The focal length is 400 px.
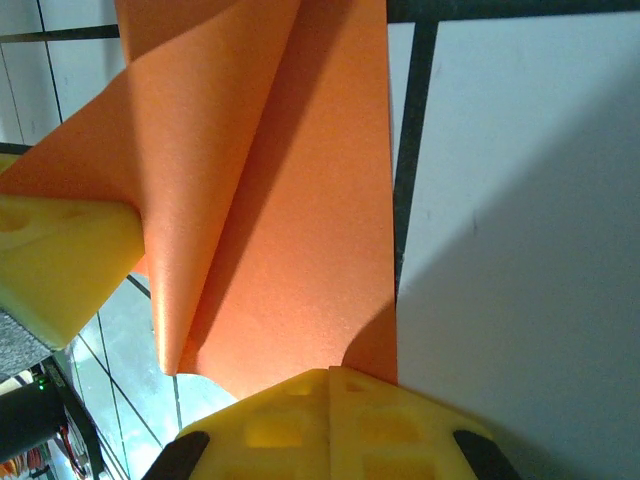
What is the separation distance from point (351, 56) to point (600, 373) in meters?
0.06

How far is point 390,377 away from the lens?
8.1cm

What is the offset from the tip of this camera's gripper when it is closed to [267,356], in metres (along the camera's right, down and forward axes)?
(-0.017, -0.003, 0.018)

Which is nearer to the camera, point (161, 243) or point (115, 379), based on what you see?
point (161, 243)

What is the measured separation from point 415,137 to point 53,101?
20.9 cm

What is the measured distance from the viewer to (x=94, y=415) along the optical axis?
0.34 metres

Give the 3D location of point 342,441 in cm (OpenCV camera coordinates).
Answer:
(0.4, 3.1, 6.1)

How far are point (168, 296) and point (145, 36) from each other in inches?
2.90

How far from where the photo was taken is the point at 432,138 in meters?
0.06

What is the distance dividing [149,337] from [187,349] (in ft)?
0.17

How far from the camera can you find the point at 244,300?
11.0cm

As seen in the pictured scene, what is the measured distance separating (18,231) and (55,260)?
10mm

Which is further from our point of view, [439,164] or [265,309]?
[265,309]

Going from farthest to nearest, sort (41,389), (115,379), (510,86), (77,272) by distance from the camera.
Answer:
(41,389)
(115,379)
(77,272)
(510,86)

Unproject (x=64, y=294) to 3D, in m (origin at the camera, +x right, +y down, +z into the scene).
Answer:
(-0.064, 0.013, 0.098)

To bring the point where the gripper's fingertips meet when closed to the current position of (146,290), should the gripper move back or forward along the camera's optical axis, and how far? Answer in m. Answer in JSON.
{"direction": "forward", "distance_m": 0.077}

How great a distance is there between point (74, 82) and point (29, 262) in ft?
0.38

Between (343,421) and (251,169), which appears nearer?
(343,421)

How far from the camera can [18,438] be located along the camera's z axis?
37.4 cm

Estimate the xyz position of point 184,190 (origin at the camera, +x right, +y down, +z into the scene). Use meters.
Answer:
(-0.031, -0.012, 0.091)

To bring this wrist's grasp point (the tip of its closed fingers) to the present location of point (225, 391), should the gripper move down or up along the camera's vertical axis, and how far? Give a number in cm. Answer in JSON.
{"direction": "down", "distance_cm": 1.8}

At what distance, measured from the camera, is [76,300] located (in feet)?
0.33

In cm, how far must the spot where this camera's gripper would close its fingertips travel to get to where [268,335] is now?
2.4

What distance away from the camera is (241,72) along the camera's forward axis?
0.07 meters

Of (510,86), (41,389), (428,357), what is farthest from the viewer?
(41,389)

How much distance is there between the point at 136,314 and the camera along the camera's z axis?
18.8 centimetres

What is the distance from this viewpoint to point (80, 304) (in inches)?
4.04
